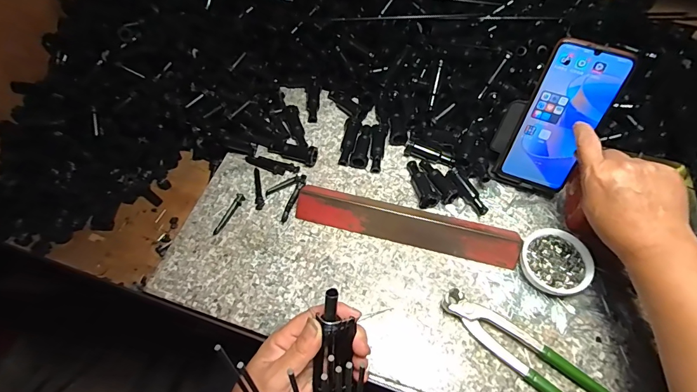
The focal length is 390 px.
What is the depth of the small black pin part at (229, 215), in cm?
47.0
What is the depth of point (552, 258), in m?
0.413
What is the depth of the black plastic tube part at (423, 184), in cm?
48.6
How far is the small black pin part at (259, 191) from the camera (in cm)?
49.3
